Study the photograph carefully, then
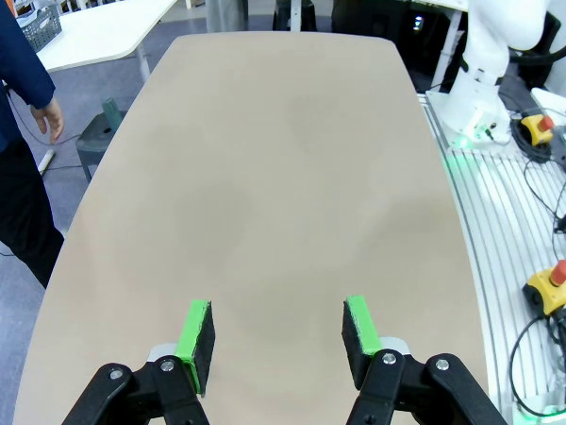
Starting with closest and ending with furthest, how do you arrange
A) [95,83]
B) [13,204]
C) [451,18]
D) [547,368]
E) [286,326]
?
[286,326] → [547,368] → [13,204] → [451,18] → [95,83]

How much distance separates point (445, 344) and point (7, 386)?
5.563ft

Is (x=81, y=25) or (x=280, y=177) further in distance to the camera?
(x=81, y=25)

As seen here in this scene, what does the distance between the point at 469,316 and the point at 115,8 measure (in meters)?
1.554

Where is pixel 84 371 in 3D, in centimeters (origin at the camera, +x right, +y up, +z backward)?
(-24.4, -19.4, -34.0)

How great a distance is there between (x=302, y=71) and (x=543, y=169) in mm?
703

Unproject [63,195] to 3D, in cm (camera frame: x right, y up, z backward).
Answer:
(-124.3, 10.3, -167.1)

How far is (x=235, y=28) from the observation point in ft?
6.503

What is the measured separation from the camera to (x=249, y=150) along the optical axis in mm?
557

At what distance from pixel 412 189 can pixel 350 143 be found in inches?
5.26

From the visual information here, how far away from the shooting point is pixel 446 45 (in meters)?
1.673

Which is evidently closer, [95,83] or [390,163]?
[390,163]

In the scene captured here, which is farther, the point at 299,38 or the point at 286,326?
the point at 299,38

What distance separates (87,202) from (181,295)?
246 millimetres

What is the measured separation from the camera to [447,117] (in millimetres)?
799

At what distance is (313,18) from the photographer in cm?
190.4

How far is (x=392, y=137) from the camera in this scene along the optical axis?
580 millimetres

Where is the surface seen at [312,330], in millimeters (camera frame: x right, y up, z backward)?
(35, -136, -381)

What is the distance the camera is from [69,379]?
332 mm

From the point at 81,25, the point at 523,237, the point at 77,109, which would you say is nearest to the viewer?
the point at 523,237

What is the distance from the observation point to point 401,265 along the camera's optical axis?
0.429 metres

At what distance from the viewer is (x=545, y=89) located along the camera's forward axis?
2214mm

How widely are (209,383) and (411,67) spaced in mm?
2460
